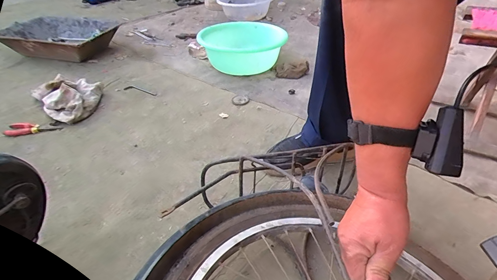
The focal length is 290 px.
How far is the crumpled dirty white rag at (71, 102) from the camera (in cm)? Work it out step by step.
Opposite edges: (31, 95), (102, 95)
Actual size ≈ 23.4 cm
Size in the image = 102 - 31 = 71 px
Depth = focal length × actual size / size in the image = 290 × 23.4 / 71 = 95.6 cm
